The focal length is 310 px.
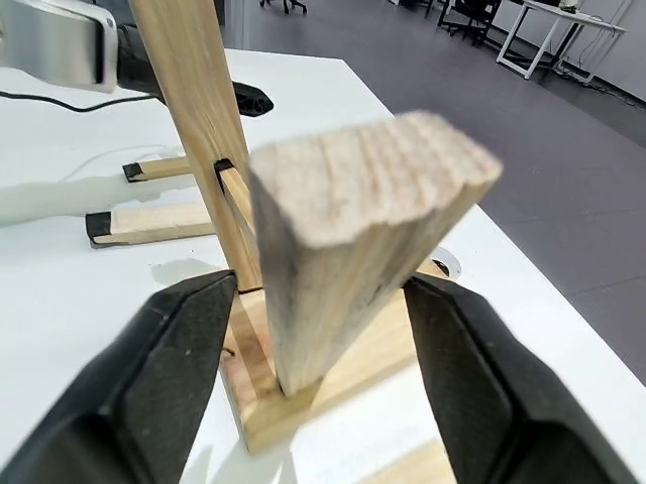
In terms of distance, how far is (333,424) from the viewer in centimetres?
23.4

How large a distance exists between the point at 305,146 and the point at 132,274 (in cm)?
29.2

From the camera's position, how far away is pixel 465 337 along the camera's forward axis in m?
0.063

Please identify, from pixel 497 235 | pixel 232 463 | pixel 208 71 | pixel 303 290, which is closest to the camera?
pixel 303 290

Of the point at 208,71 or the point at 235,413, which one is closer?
the point at 208,71

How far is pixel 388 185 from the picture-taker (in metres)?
0.062

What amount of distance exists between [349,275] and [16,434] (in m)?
0.269

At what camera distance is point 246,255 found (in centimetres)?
22.2

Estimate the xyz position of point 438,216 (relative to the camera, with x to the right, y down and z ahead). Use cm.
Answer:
(2.5, -0.9, 6.5)

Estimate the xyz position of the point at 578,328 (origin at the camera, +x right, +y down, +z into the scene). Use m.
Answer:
(0.291, 0.078, 0.346)

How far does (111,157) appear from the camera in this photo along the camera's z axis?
40.4 centimetres

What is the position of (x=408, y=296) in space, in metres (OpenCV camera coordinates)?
(0.027, 0.012, 0.095)

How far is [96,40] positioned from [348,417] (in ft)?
1.112

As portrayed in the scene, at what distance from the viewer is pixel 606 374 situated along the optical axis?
1.018ft

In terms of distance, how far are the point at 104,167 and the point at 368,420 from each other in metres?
0.422

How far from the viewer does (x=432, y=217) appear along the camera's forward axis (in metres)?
0.063

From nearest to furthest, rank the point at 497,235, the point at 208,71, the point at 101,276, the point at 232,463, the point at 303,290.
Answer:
the point at 303,290 < the point at 208,71 < the point at 232,463 < the point at 101,276 < the point at 497,235

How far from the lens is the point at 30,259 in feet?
0.932

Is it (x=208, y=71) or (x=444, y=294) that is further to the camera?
(x=208, y=71)

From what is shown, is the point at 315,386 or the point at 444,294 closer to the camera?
the point at 444,294

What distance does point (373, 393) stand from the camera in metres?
0.254

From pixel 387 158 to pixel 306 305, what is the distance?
0.123ft

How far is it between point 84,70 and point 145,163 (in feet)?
0.569
